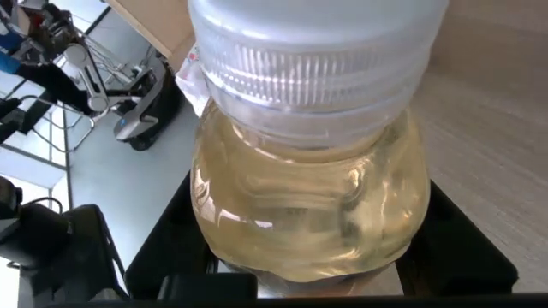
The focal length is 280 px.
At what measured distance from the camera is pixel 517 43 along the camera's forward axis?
0.345m

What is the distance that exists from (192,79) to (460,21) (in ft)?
1.437

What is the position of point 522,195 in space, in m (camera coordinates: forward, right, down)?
(0.271, 0.243, 0.042)

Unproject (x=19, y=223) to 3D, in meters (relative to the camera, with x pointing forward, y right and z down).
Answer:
(0.410, -0.376, 0.106)

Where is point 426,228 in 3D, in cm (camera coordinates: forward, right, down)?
(7.6, 4.2, 2.1)

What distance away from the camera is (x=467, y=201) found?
292 mm

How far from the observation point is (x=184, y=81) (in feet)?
1.654

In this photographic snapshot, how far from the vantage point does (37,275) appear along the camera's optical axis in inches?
17.38

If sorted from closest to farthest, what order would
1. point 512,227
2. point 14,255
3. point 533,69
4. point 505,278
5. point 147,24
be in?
point 505,278, point 512,227, point 533,69, point 14,255, point 147,24

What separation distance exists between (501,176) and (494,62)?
0.513 feet

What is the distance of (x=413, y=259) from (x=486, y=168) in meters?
0.287

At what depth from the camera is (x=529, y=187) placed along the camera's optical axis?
271mm

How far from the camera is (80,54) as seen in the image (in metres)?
2.018

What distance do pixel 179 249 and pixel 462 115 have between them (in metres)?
0.371

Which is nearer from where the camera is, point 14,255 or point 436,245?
point 436,245

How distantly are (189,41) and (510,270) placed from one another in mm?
899

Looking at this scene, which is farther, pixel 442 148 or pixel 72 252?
pixel 72 252

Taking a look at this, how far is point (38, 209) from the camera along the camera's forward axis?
1.436 feet

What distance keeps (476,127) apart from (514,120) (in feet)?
0.114

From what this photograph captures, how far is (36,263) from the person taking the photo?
438 millimetres

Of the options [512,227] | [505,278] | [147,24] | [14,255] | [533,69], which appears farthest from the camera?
[147,24]

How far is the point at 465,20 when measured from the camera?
398mm

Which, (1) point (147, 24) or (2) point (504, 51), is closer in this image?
(2) point (504, 51)
